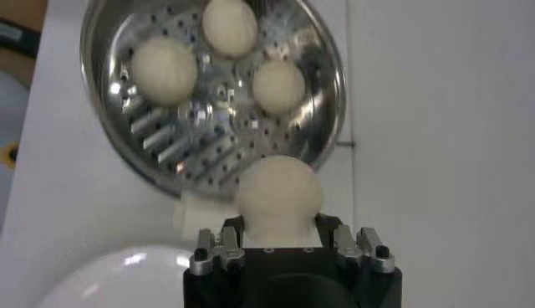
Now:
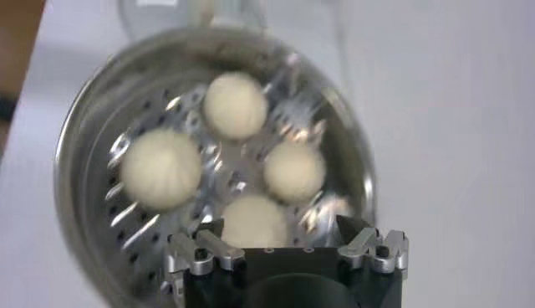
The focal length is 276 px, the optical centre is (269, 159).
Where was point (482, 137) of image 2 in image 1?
[460, 74]
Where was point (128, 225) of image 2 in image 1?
[136, 113]
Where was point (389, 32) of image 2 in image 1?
out of view
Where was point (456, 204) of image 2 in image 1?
[429, 136]
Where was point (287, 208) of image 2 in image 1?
[271, 120]
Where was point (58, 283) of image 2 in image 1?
[84, 171]
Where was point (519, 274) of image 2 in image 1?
[467, 193]
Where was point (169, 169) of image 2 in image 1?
[169, 68]
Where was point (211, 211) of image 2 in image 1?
[205, 113]
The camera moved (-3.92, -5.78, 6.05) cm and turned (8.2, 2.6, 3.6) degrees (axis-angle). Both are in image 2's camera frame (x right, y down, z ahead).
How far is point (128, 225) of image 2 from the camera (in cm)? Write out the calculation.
Match in image 1: (136, 113)
Lens distortion: small
With the camera's turn undone = (136, 113) rotated by (-8.2, -2.6, -3.6) degrees = (120, 161)
Shift in y = 161 − 225 = -64 px
Pixels from centre = 161 − 159 = 2 px
Depth = (focal length × move down − pixels from centre × move ahead) ÷ shift = (276 × (-5.78) − 2 × 6.05) ÷ (-64) = (-1595.28 − 12.1) ÷ (-64) = -1607.38 ÷ (-64) = 25.1 cm
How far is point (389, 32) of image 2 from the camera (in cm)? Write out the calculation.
Match in image 1: out of view, so can't triangulate
Estimated depth ≈ 57.1 cm
